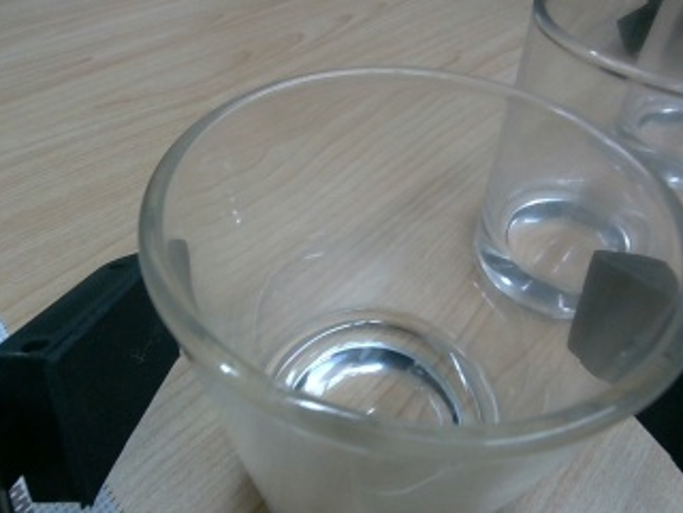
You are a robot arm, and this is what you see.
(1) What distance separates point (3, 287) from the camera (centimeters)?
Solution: approx. 15.7 cm
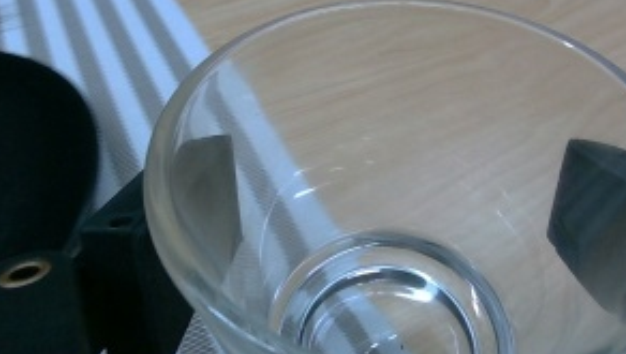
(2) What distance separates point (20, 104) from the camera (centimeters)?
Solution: approx. 23.1 cm
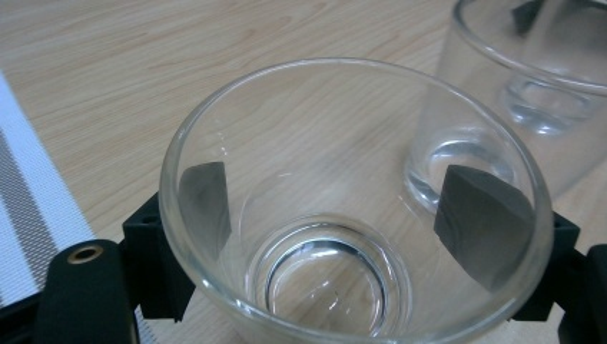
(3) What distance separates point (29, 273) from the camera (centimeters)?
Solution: approx. 13.2 cm
